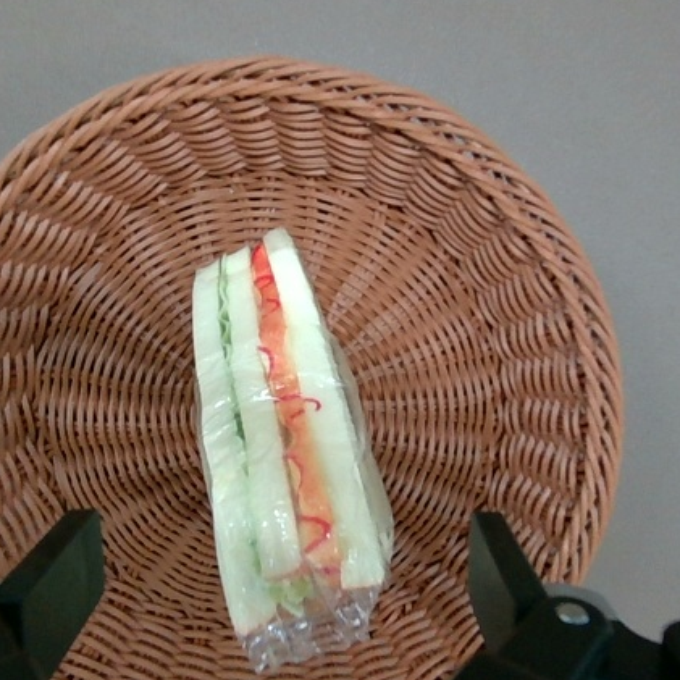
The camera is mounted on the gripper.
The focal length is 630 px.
Query: Distance between end-effector fingertips and the reddish-brown wicker basket at <58, 330>? Use a full sentence.
Result: Measured at the fingertips, my distance to the reddish-brown wicker basket at <58, 330> is 18 centimetres.
Query: Give me the range from the camera to the sandwich at <285, 441>. Use a full sentence.
Result: The image puts the sandwich at <285, 441> at a depth of 20 centimetres.
